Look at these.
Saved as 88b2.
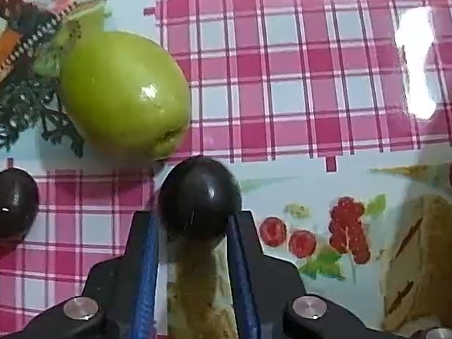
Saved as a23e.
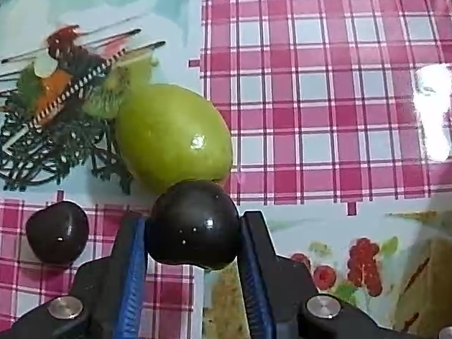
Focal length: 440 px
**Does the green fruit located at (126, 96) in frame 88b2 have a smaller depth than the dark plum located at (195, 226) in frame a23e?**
No

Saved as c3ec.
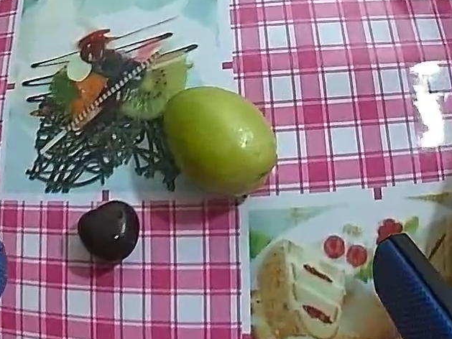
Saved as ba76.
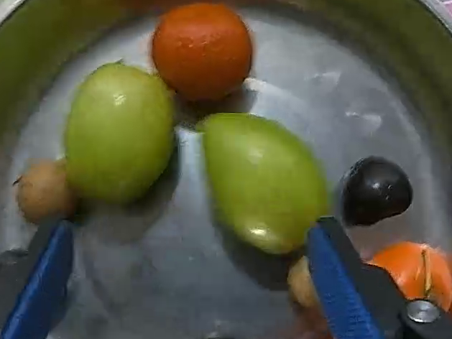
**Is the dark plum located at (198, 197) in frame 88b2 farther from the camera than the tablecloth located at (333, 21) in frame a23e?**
No

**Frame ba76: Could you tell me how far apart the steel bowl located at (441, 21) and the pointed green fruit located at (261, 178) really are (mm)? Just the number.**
95

